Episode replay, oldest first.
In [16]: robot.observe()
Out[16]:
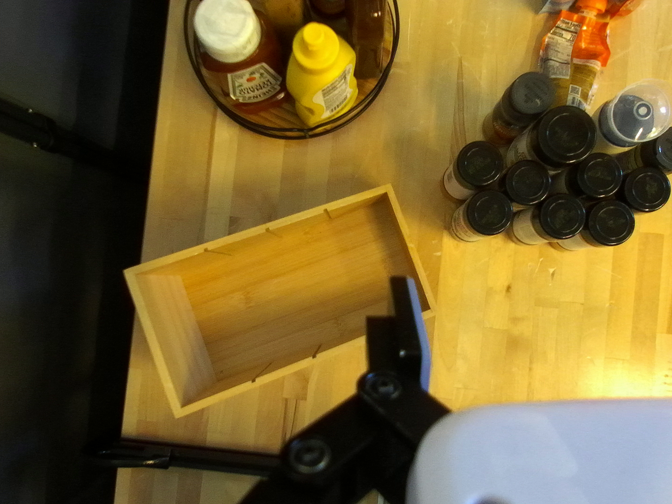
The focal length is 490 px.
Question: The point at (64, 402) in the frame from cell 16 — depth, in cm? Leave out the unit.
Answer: 69.2

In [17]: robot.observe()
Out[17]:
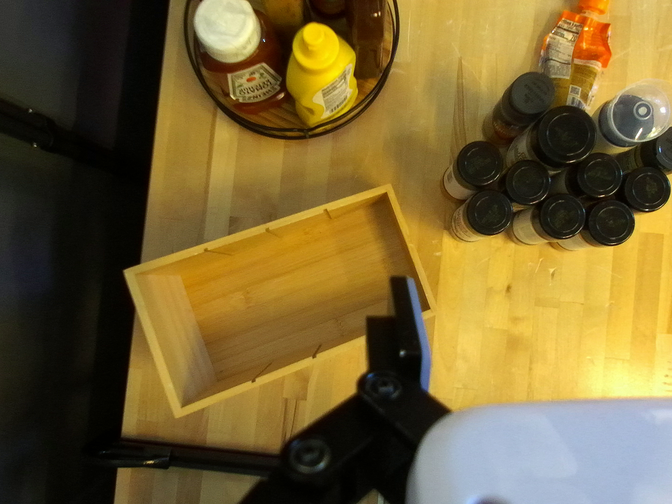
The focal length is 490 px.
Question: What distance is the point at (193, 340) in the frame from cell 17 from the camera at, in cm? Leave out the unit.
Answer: 54.2

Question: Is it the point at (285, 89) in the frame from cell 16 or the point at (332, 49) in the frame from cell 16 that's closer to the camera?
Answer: point at (332, 49) in the frame from cell 16

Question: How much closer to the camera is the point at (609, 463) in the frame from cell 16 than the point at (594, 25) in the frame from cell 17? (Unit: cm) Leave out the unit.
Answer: 49.5

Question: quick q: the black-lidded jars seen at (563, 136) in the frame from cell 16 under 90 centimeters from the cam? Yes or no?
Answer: Yes

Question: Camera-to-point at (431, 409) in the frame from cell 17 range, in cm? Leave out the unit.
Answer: 9.8

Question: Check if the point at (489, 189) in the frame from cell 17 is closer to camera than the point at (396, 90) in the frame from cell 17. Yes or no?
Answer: Yes

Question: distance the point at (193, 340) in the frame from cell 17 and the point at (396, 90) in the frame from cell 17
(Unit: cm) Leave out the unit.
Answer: 37.3

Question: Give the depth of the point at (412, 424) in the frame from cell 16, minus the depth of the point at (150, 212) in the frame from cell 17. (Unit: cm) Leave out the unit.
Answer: -50.2

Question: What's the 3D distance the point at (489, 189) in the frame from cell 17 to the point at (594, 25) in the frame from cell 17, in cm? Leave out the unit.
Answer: 27.3

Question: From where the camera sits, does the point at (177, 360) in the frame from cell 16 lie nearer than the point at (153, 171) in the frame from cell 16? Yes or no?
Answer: Yes

